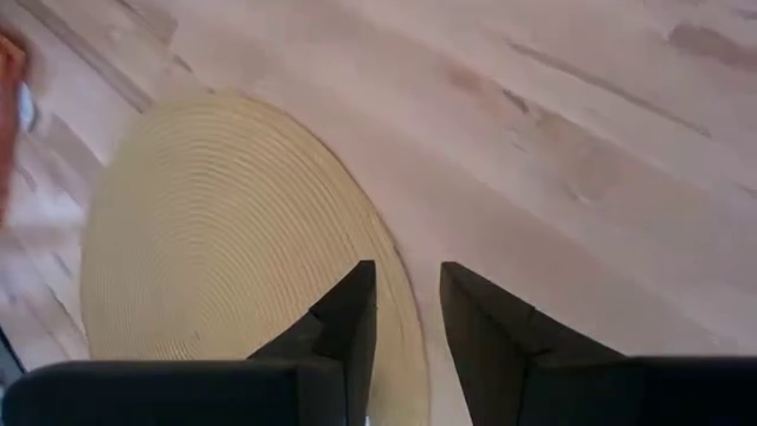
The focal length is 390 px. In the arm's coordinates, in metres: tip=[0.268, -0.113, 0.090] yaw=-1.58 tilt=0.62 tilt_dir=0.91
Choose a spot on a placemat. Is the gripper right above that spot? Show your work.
Placemat: pixel (225, 237)
Going straight down, the gripper lands at: (492, 252)
Offset right in the image ≈ -0.191 m
Offset up in the image ≈ 0.001 m
Image right, in the arm's axes = (cos(yaw), sin(yaw)) = (cos(-1.58), sin(-1.58)) = (-0.009, -1.000)
Image up, in the arm's axes = (-sin(yaw), cos(yaw)) = (1.000, -0.009)
Move = offset right * image right + offset up * image up = -0.191 * (-0.009, -1.000) + 0.001 * (1.000, -0.009) = (0.003, 0.191) m
Goal = tip + move = (0.268, -0.113) + (0.003, 0.191) = (0.271, 0.078) m
Length of the move = sqrt(0.003^2 + 0.191^2) = 0.191 m
Lined up (within 0.02 m)? 0.191 >= 0.02, so no
